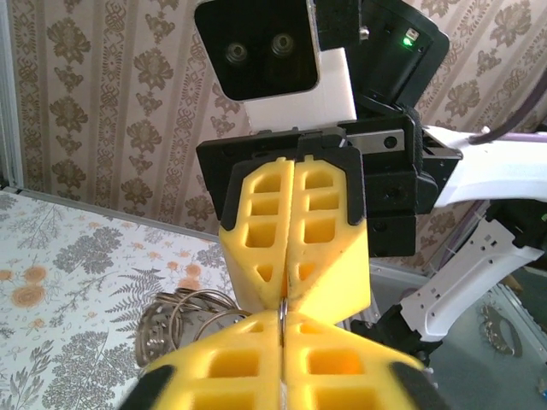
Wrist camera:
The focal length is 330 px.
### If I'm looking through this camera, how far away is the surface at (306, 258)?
10.1 centimetres

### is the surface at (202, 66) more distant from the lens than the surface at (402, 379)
yep

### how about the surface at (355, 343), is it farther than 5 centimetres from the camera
yep

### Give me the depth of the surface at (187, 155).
68.5 centimetres

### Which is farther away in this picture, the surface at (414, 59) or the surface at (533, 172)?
the surface at (533, 172)

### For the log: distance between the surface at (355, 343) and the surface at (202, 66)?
60.4 centimetres

